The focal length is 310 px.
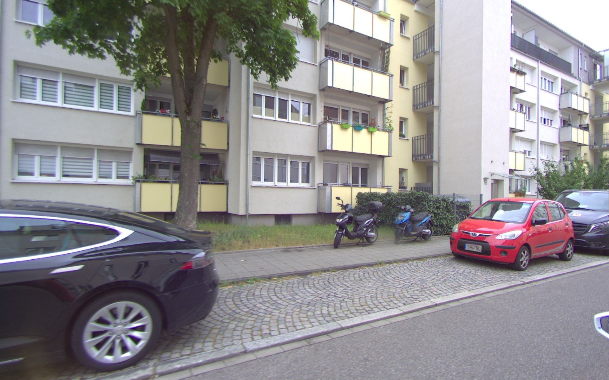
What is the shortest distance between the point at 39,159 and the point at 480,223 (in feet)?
49.1

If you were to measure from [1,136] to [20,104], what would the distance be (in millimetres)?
1261

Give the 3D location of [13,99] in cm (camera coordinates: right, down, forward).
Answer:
(-1046, -318, 1112)

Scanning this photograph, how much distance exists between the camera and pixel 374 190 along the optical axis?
42.7ft

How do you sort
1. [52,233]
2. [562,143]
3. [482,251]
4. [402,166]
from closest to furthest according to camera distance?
[52,233] < [482,251] < [402,166] < [562,143]

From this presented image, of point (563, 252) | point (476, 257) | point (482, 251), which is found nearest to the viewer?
point (482, 251)

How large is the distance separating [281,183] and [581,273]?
10.1 m

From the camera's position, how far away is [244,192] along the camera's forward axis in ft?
42.1

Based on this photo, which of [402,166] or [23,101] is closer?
[23,101]

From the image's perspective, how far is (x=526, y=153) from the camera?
25054 mm

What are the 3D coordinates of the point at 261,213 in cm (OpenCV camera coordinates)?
(-194, 88, 1345)

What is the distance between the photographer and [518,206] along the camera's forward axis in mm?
9001

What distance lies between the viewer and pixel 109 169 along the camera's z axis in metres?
12.9

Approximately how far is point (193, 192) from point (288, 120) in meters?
6.30

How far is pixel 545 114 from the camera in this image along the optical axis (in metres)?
26.6

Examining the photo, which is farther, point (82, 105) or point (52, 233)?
point (82, 105)

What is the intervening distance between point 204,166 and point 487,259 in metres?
13.4

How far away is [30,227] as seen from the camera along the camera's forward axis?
3.30 m

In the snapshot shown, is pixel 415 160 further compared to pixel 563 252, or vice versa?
pixel 415 160

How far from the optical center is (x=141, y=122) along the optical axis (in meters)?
12.7

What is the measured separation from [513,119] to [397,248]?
63.3 ft

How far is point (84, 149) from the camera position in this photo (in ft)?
40.7

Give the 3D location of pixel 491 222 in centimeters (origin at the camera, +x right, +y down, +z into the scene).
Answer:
(415, 65, 702)
